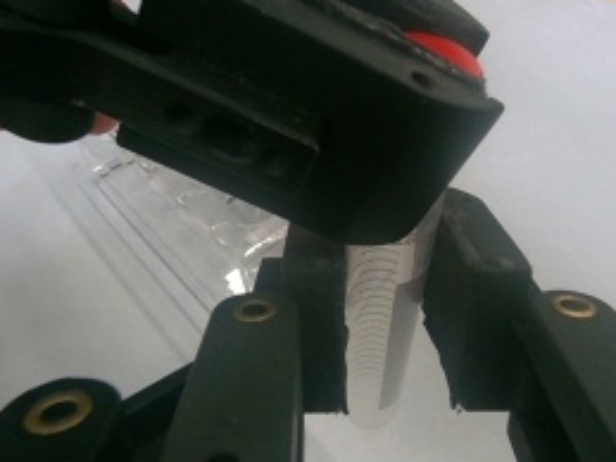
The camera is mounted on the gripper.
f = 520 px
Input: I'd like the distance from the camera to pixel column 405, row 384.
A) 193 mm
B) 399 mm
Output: A) 193 mm
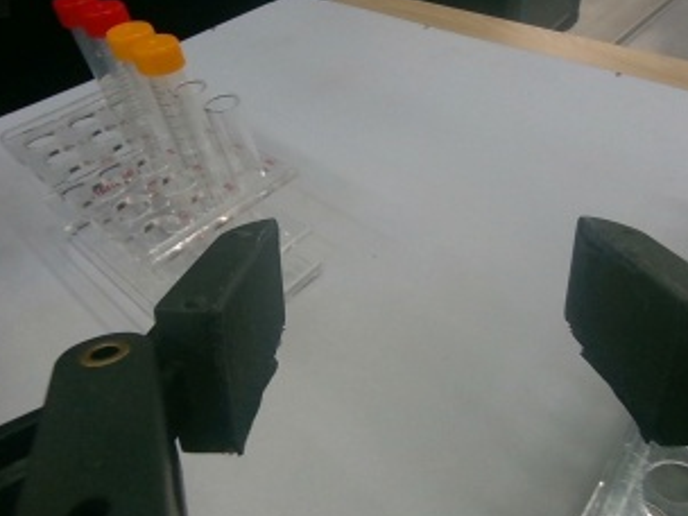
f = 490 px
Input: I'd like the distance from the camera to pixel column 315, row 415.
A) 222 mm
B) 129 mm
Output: A) 222 mm
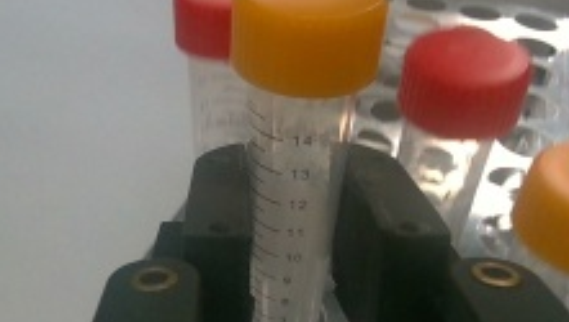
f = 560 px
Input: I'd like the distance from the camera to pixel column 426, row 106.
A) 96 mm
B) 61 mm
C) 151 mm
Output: A) 96 mm
